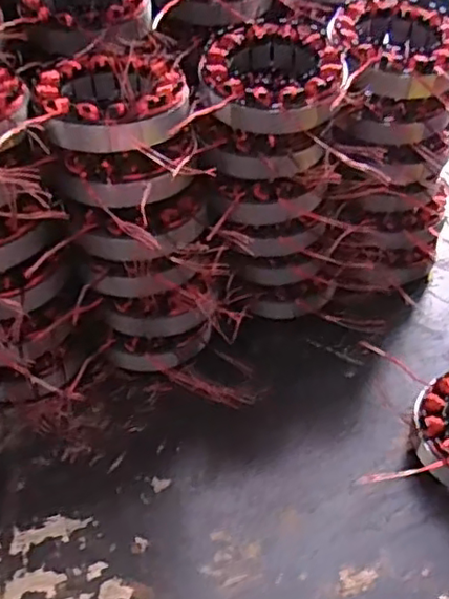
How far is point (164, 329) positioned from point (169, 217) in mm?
85

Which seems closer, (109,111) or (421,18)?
(109,111)

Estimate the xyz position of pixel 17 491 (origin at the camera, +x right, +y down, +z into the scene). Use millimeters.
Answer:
(-125, 116, 413)

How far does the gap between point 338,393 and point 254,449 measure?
0.08 metres

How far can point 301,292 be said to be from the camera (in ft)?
1.64

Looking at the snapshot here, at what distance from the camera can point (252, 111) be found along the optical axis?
0.39 m

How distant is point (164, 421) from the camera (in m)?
0.45

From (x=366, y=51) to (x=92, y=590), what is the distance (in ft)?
1.15

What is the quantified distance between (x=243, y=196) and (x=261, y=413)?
0.14 metres

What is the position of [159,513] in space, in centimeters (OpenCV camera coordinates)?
(-3.8, 12.7, 40.1)

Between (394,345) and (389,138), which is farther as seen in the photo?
(394,345)

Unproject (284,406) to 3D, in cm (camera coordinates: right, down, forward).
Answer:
(4.1, 7.3, 45.9)

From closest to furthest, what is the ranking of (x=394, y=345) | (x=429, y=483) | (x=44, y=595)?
(x=44, y=595) → (x=429, y=483) → (x=394, y=345)

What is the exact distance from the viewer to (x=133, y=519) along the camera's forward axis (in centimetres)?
39.8

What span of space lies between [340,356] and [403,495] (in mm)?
118

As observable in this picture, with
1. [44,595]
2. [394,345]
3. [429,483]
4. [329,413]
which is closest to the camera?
[44,595]

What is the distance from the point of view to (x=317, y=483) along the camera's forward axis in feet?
1.37

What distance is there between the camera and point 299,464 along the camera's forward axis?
427mm

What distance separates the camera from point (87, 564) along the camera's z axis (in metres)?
0.38

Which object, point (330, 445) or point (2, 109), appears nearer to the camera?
point (2, 109)

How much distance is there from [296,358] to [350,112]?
0.17 meters

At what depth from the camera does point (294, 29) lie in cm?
44.0

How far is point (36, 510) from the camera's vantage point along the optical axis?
0.40 m
